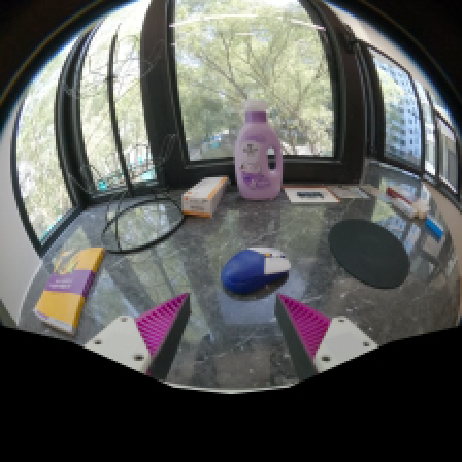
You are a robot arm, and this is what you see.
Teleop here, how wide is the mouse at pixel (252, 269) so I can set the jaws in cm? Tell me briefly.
5.6 centimetres or so.
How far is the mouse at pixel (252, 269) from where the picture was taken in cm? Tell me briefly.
It's roughly 24.0 centimetres from the lens.
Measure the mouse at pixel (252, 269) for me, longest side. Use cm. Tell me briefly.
Looks like 9.5 centimetres.
